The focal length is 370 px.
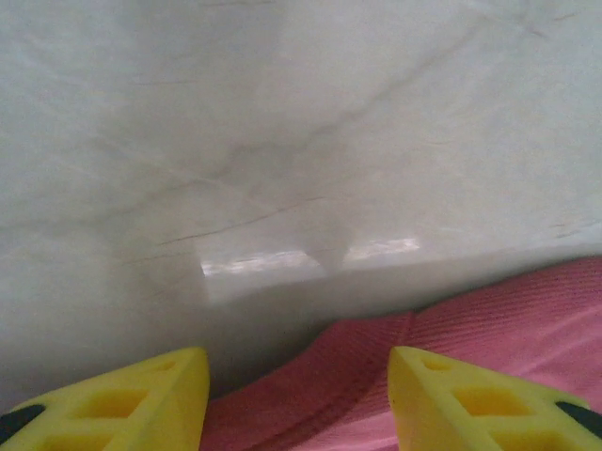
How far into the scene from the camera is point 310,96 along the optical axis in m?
0.08

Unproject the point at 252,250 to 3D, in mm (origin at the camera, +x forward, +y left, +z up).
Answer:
(97, 11, -6)

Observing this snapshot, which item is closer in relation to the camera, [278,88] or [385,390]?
[278,88]

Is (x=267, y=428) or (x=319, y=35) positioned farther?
(x=267, y=428)

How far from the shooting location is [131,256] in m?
0.09

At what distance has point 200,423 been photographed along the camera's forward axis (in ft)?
0.28

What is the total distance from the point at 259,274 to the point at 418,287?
0.168 ft

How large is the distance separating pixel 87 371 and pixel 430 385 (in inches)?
3.66

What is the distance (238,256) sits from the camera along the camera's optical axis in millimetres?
97

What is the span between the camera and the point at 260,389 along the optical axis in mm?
103

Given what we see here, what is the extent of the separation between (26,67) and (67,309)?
0.06 metres

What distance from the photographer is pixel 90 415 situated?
0.219 feet

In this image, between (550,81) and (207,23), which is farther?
(550,81)

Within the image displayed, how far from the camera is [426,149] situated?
0.09 meters

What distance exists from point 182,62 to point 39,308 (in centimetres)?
7.1

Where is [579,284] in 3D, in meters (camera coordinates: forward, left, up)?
(0.120, -0.093, -0.019)

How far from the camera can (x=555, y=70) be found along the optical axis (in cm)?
9.0
